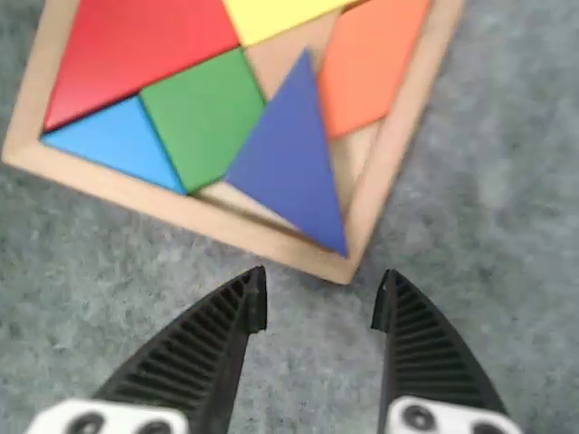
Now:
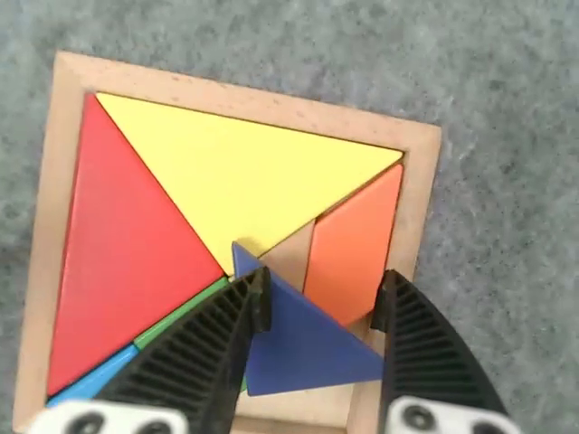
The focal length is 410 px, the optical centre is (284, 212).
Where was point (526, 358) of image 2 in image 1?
[568, 114]
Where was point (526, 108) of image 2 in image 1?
out of view
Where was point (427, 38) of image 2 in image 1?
out of view
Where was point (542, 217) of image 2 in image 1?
out of view
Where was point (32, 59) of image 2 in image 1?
out of view
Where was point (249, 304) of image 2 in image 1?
on the gripper
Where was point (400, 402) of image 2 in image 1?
on the gripper
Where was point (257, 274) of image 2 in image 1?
on the gripper
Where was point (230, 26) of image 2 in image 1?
out of view
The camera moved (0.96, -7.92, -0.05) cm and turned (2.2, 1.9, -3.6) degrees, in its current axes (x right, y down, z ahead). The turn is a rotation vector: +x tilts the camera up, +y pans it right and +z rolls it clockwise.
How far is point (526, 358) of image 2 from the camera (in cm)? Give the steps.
Match in image 1: (568, 114)
Lens distortion: small
Corrected for the turn = (568, 114) rotated by (-2.2, -1.9, 3.6) degrees = (551, 149)
Disparity in y = 149 − 358 = -209 px
Pixels from centre = 149 − 212 = -63 px
Depth = (focal length × move down − pixels from centre × move ahead) ÷ disparity = (410 × (-7.92) − (-63) × (-0.05)) ÷ (-209) = (-3247.2 − 3.15) ÷ (-209) = -3250.35 ÷ (-209) = 15.6 cm
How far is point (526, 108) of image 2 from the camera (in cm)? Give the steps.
Match in image 1: out of view, so can't triangulate
Depth ≈ 14.7 cm
